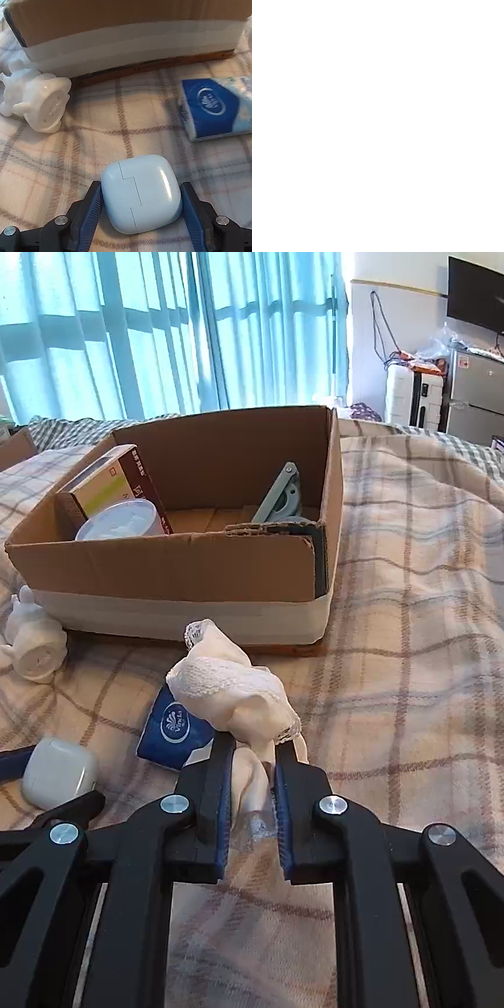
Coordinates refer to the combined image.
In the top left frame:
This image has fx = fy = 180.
**Which of the two, the blue tissue pack @ (218, 109) or the pale blue earbud case @ (141, 193), is further from the camera?**
The blue tissue pack

**I need the width of the pale blue earbud case @ (141, 193).**
4.6 cm

